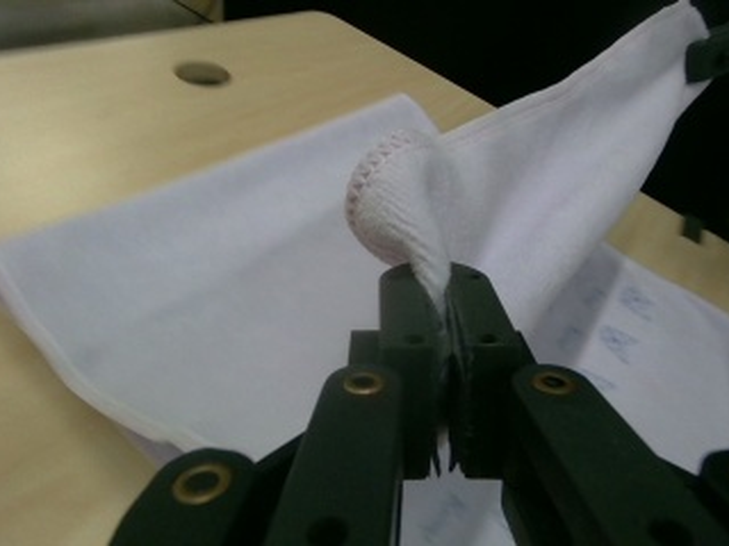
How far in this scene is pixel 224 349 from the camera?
0.860 feet

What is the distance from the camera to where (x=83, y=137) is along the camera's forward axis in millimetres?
355

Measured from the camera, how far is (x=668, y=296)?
1.256 feet

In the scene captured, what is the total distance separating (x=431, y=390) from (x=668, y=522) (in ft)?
0.125

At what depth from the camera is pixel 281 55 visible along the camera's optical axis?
1.703ft

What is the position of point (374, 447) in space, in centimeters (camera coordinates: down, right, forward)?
(2.1, 0.1, 5.9)

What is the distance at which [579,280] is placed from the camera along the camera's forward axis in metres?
0.370

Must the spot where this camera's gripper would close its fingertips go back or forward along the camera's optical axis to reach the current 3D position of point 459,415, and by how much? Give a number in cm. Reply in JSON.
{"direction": "back", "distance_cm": 3.0}

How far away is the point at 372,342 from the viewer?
0.089 m

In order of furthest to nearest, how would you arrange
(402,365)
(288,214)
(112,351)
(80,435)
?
1. (288,214)
2. (112,351)
3. (80,435)
4. (402,365)

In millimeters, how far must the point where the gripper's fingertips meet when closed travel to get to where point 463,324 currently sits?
28

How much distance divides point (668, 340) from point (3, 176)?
0.459 meters

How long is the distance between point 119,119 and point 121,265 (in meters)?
0.159

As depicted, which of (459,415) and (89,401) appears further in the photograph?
(89,401)

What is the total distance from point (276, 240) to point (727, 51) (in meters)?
0.296

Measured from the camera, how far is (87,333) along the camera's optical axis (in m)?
0.249

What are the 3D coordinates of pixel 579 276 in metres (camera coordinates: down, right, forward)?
(0.003, 0.166, 0.374)

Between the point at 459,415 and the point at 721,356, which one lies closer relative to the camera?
the point at 459,415

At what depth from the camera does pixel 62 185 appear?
0.318 meters

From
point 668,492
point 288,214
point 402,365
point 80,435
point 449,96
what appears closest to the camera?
point 668,492

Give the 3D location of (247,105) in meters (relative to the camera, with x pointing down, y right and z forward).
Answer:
(-0.147, -0.103, 0.435)

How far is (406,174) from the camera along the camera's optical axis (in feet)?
0.384

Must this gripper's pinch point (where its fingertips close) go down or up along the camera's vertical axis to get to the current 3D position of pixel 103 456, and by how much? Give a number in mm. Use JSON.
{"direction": "down", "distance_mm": 72}

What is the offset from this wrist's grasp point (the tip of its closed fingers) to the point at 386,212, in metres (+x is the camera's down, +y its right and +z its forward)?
(-0.020, -0.009, 0.001)

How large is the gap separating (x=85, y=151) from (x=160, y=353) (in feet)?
0.593

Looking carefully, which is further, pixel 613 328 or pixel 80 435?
pixel 613 328

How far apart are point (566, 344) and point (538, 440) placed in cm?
28.5
